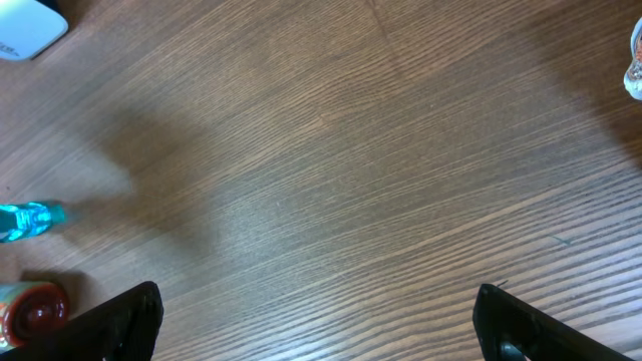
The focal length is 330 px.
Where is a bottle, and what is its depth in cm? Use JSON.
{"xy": [20, 220], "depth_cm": 33.5}
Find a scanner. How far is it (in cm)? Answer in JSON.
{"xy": [25, 29], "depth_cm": 32.3}
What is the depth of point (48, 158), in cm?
36.4
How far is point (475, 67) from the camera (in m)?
0.250
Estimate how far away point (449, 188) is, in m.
0.260
